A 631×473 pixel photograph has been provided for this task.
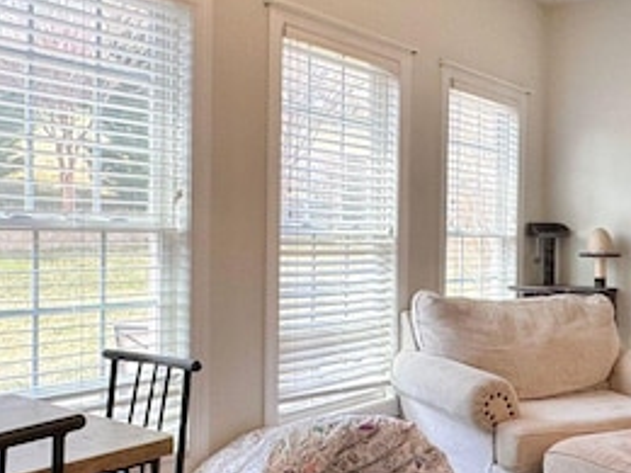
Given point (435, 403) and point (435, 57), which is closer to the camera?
point (435, 403)

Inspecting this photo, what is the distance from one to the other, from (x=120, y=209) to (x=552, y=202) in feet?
9.83

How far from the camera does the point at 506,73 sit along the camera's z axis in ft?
14.2

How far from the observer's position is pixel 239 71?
2884 mm

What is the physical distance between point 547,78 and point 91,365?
11.2ft

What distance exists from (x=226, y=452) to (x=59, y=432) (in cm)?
141

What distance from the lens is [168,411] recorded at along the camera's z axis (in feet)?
8.85

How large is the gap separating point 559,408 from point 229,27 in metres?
2.01

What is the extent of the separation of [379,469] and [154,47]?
170cm

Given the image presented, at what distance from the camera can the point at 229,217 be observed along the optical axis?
286 centimetres

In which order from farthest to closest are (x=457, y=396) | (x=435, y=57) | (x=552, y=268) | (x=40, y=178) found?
(x=552, y=268), (x=435, y=57), (x=457, y=396), (x=40, y=178)

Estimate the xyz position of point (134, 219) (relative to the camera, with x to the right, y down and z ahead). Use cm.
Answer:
(-57, -5, 261)

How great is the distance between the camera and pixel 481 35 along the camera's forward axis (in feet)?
13.5

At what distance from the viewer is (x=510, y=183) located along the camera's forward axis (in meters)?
4.45

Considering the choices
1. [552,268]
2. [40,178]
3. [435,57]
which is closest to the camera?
[40,178]

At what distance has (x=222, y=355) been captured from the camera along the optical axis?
284cm

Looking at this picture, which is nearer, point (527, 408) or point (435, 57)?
point (527, 408)

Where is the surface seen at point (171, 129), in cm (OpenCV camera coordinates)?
(-47, -36, 270)

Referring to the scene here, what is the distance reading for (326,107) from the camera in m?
3.25

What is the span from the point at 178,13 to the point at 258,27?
0.34m

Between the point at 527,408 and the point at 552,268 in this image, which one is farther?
the point at 552,268

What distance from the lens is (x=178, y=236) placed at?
2722 mm

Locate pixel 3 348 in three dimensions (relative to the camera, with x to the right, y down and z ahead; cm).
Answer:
(-87, 32, 232)
